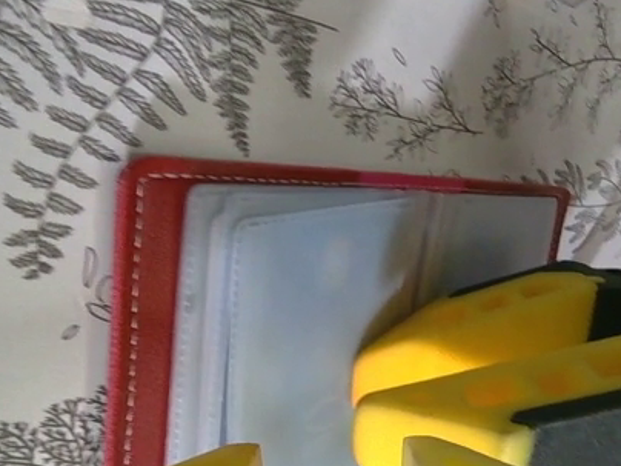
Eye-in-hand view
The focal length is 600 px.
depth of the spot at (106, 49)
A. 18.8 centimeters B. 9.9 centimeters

B.

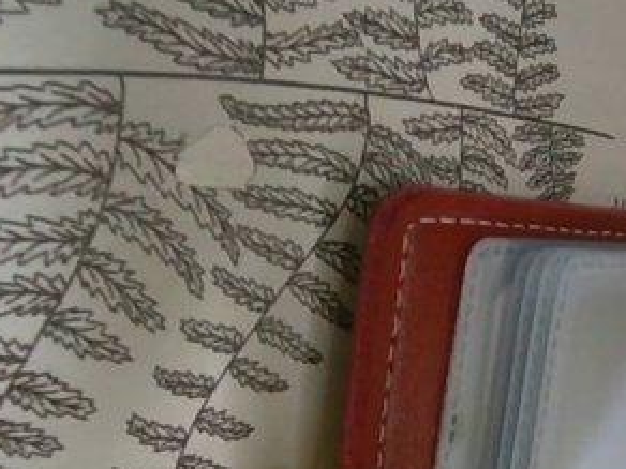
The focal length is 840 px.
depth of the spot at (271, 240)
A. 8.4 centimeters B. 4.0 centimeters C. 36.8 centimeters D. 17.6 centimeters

A.

